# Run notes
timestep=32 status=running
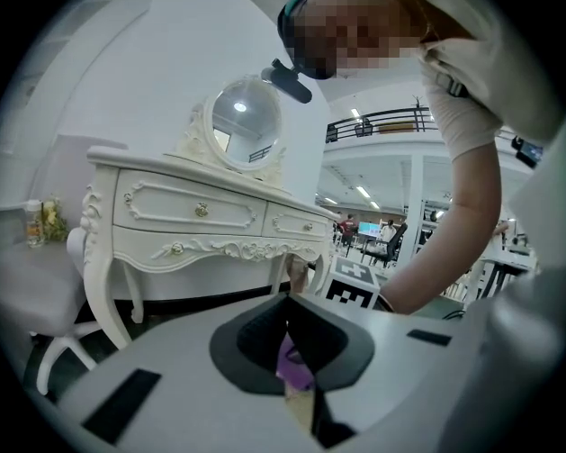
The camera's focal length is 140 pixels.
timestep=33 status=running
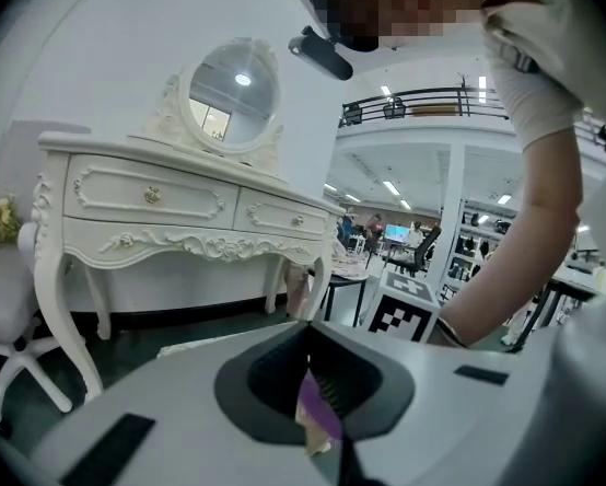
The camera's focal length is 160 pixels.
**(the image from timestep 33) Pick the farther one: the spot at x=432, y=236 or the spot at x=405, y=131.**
the spot at x=405, y=131

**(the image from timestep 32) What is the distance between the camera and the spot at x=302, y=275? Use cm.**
approx. 92.6 cm

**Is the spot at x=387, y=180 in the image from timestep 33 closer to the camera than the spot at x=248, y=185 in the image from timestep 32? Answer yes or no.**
no

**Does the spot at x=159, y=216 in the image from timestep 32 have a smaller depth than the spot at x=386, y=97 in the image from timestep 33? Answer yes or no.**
yes

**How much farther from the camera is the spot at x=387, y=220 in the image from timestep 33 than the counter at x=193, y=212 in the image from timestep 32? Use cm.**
493.9 cm

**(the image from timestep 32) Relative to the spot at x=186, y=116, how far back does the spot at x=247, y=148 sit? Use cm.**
approx. 27.4 cm

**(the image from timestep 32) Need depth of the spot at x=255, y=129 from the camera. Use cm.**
approx. 76.6 cm

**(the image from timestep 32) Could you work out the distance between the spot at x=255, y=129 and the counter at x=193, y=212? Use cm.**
approx. 77.4 cm

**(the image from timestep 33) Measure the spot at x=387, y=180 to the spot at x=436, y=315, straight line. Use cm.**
approx. 515.4 cm

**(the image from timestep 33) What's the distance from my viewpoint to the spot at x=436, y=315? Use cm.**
approx. 12.2 cm

